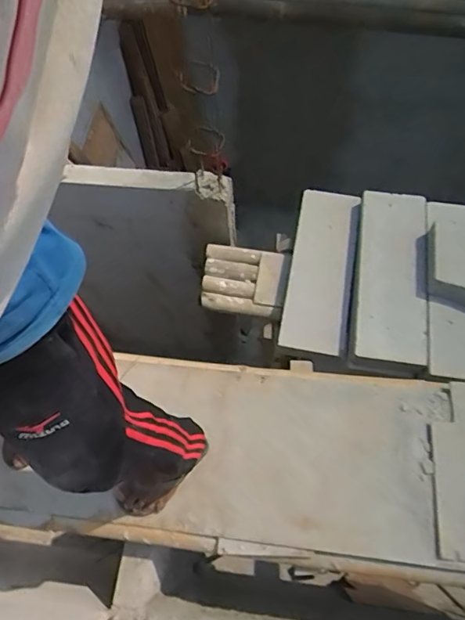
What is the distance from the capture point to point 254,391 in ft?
4.038

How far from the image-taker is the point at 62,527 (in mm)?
1095

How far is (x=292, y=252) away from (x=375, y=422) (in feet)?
2.408

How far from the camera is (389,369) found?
1426 mm

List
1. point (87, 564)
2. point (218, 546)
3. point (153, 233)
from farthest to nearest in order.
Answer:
point (87, 564) → point (153, 233) → point (218, 546)

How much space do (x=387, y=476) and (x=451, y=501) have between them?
141 millimetres

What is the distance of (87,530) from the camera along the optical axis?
108.6cm

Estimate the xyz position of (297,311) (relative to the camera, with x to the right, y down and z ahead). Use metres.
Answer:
(0.211, 0.004, 1.569)

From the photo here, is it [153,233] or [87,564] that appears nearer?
[153,233]

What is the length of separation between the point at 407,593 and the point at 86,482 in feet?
7.216

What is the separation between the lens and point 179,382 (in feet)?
4.045

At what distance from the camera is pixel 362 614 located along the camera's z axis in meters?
2.083

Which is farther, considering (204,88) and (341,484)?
(204,88)

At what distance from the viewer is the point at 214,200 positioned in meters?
1.645

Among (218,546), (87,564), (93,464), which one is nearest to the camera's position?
(93,464)

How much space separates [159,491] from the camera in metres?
1.088

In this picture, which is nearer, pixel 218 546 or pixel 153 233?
pixel 218 546

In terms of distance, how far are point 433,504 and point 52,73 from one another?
46.29 inches

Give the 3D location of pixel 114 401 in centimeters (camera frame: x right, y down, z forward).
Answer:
(-15.5, 12.1, 64.1)

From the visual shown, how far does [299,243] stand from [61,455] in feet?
4.088

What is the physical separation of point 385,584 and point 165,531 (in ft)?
5.956

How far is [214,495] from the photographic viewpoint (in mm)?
1126

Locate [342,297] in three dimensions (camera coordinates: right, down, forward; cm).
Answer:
(35.5, -3.9, 157.1)
